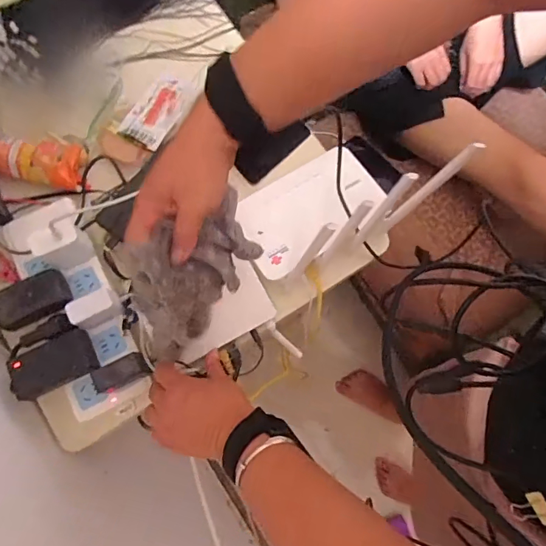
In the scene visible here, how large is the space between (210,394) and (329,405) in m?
1.12

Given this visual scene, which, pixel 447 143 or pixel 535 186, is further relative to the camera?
pixel 447 143

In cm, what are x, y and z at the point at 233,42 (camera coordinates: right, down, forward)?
(-6.0, -35.6, 67.3)

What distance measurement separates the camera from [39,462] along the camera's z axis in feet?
1.85

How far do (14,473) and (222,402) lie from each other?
31.7 cm

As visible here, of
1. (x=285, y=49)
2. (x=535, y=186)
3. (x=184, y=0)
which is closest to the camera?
(x=285, y=49)

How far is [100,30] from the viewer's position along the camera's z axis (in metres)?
0.66

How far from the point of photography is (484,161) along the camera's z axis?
882 millimetres

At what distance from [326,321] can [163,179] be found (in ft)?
4.08

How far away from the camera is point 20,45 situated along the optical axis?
60.7 centimetres

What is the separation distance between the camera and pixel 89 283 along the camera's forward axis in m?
0.55

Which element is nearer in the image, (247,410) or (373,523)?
(373,523)

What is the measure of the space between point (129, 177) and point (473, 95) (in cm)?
77.0

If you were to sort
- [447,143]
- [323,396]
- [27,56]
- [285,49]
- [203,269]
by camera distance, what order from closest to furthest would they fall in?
[285,49]
[203,269]
[27,56]
[447,143]
[323,396]

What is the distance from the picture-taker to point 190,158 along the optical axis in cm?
33.7

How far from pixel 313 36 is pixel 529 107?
945mm

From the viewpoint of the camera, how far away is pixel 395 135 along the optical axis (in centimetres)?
98.5

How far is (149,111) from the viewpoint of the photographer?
61.1 centimetres

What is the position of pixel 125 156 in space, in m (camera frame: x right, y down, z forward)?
(-0.201, -0.159, 0.594)

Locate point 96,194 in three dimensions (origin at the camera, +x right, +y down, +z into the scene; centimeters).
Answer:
(-23.9, -10.6, 59.0)

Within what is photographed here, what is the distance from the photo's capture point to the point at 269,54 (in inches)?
12.23

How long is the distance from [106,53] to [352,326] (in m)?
1.15
